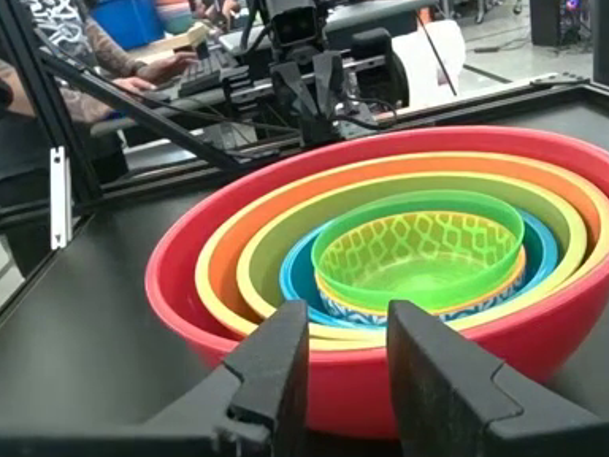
the small bright green bowl @ (417,253) compared to the point at (129,261), nearer:
the small bright green bowl @ (417,253)
true distance the small bright green bowl @ (417,253) to the point at (474,94):
531 millimeters
distance the point at (433,391) to the point at (129,261):
523 millimeters
the point at (552,180) distance to camera:
313 millimeters
the point at (549,224) distance from lens:
298 millimeters
depth separation the point at (517,359) to the point at (474,94):
594 millimeters
the point at (433,391) depth:
77 millimeters
camera-to-point at (365,232) distance:
351 millimeters
